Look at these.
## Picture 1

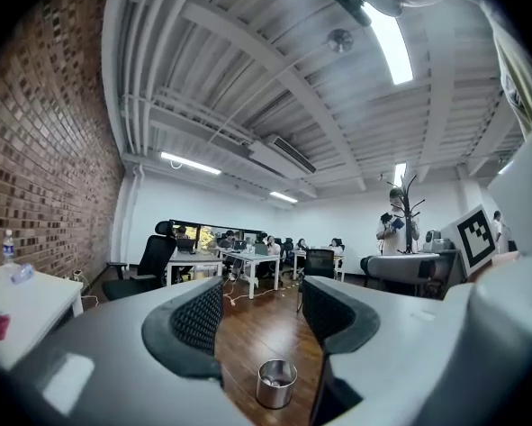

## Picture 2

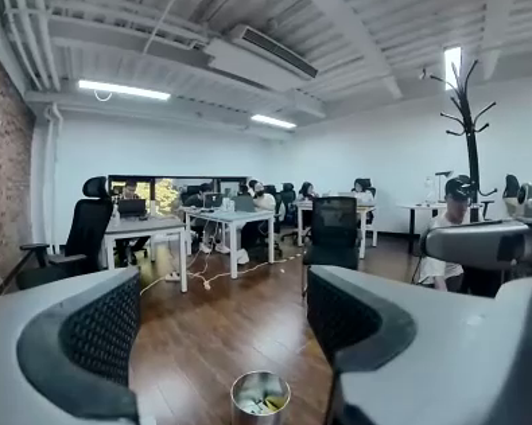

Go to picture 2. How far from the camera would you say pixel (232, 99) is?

12.0 ft

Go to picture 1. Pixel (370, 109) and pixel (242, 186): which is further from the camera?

pixel (242, 186)

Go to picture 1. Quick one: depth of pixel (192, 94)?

4.5 ft

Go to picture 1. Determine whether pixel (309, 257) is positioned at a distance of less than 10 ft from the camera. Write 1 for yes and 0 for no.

1

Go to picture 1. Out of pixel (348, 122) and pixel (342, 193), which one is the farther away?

pixel (342, 193)

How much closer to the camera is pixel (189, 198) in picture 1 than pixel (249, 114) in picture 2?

3.2 ft

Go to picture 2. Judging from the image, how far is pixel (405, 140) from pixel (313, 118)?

7.0 ft

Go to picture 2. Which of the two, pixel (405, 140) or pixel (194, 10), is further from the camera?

pixel (405, 140)

